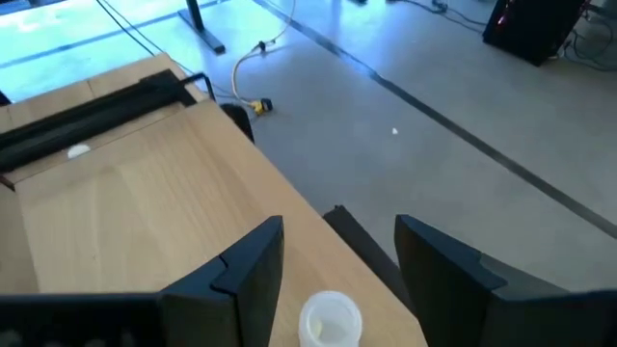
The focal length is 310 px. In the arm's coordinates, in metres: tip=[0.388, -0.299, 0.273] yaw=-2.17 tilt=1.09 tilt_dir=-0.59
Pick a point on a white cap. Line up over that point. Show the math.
White cap: pixel (331, 317)
Going straight down, the gripper lands at: (335, 299)
Offset right in the image ≈ -0.002 m
Offset up in the image ≈ -0.009 m
Image right, in the arm's axes = (cos(yaw), sin(yaw)) = (cos(-2.17), sin(-2.17)) = (-0.564, -0.826)
Image up, in the arm's axes = (-sin(yaw), cos(yaw)) = (0.826, -0.564)
Move = offset right × image right + offset up × image up = -0.002 × (-0.564, -0.826) + (-0.009) × (0.826, -0.564) = (-0.006, 0.007) m
Goal = tip + move = (0.388, -0.299) + (-0.006, 0.007) = (0.382, -0.292) m
Distance to move = √((-0.006)² + 0.007²) = 0.009 m
Lined up before moving (within 0.02 m)? 0.009 < 0.02, so yes
